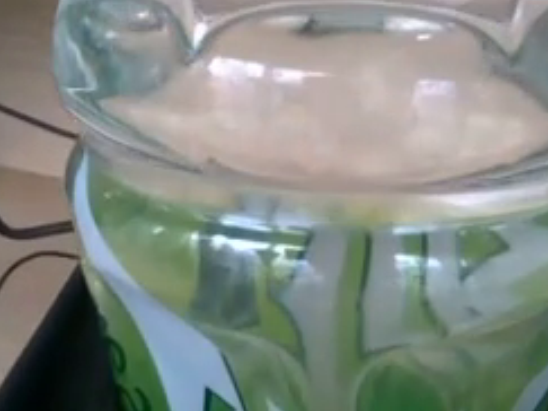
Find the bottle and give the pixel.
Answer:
(341,272)

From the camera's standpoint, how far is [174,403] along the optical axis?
0.082 meters

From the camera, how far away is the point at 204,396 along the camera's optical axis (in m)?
0.079

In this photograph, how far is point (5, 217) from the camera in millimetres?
449

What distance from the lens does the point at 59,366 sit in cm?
9.2

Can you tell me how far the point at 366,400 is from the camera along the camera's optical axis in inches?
3.01

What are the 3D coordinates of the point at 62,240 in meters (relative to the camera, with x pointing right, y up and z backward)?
(-0.123, -0.021, -0.430)

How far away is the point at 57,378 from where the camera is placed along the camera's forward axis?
91mm

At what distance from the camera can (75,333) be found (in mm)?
96

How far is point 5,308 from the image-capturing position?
36.5 centimetres
